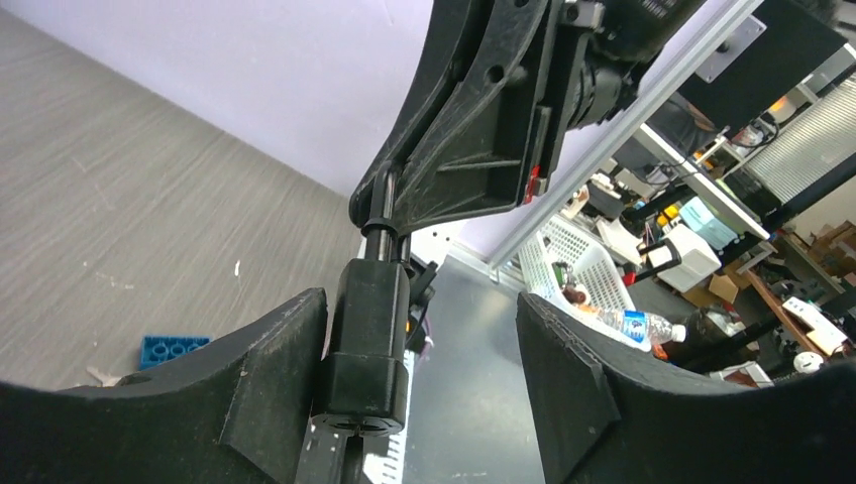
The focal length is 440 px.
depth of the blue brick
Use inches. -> 17.5 in
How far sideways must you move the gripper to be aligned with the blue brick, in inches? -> left: 10.6 in
